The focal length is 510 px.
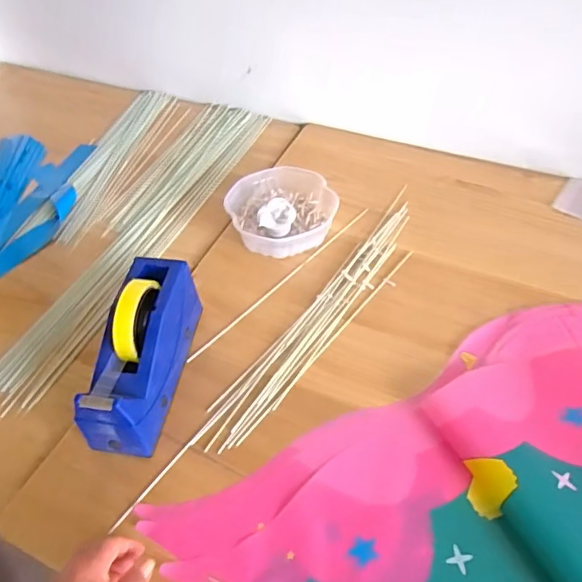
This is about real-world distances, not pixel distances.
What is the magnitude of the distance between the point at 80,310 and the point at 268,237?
27.5 cm

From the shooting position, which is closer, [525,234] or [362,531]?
[362,531]

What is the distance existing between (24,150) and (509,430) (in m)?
0.911

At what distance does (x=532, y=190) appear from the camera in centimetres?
80.1

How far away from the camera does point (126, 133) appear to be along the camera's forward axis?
0.953 meters

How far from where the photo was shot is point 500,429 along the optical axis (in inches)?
20.87

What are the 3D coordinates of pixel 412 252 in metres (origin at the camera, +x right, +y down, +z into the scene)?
(0.171, -0.053, 0.716)

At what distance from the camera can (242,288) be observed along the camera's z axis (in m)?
0.690

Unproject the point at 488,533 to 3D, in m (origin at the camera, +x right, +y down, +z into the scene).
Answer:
(0.184, 0.226, 0.480)

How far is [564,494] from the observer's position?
1.574ft

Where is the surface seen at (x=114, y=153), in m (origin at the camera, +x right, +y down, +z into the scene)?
(-0.314, -0.246, 0.909)

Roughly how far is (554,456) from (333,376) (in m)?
0.237

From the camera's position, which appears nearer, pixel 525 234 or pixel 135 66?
pixel 525 234

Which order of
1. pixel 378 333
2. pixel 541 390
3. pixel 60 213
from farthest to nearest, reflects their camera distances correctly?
pixel 60 213 → pixel 378 333 → pixel 541 390

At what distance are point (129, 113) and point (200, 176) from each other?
10.05 inches

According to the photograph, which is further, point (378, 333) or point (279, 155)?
point (279, 155)

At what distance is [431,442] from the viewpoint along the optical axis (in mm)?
533

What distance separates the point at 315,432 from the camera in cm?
55.2

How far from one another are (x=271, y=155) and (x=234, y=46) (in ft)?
1.335

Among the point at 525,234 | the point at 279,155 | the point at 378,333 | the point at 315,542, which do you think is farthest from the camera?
the point at 279,155

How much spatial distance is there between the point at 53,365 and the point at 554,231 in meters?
0.690

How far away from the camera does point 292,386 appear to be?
23.06 inches

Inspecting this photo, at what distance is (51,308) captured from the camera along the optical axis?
68.5 centimetres
